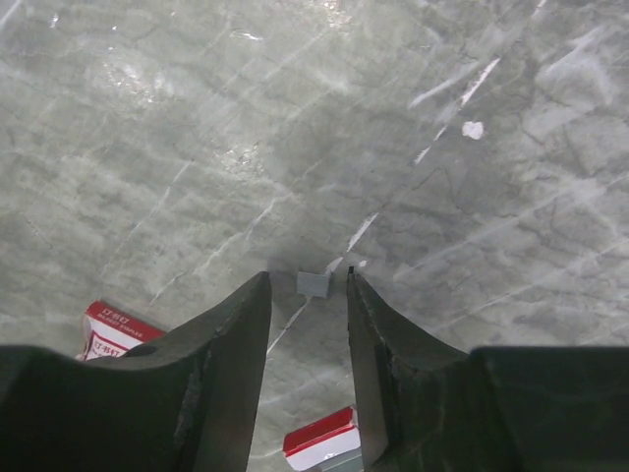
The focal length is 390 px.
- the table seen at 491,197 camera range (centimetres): 13.6
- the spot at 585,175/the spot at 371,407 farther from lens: spot at 585,175
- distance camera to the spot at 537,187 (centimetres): 13.4
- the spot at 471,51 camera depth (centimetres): 12.1
